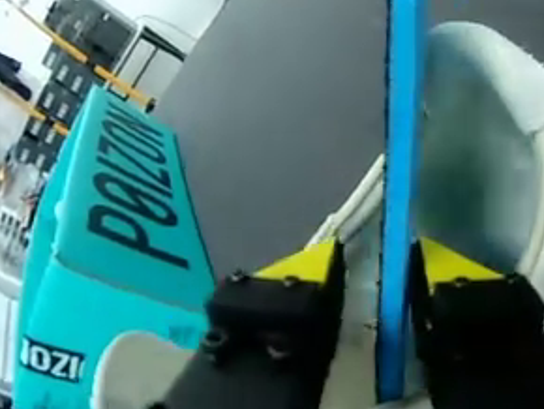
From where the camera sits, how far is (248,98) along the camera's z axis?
47.8cm

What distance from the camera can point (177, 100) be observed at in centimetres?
72.6

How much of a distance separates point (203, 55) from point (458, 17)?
568 mm

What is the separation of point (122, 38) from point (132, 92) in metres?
0.361

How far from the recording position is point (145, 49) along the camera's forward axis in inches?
107.67

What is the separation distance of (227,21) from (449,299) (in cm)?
74.0

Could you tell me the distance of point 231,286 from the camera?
9.4 cm

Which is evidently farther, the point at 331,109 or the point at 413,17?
the point at 331,109

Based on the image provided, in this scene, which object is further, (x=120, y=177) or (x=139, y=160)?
(x=139, y=160)

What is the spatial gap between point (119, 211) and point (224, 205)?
4.42 inches

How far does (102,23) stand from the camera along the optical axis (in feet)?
7.238

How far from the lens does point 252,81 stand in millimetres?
490

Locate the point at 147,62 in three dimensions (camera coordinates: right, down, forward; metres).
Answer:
(-0.996, -1.004, 2.797)

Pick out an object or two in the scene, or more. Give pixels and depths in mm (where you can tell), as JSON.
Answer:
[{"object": "shoe", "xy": [514, 167]}, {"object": "thin blue-edged insole", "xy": [402, 32], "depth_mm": 69}]

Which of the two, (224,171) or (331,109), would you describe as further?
(224,171)

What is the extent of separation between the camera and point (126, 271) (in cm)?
31.4

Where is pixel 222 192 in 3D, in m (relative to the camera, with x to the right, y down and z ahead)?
(-0.055, -0.012, 0.436)

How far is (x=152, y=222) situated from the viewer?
1.314 feet
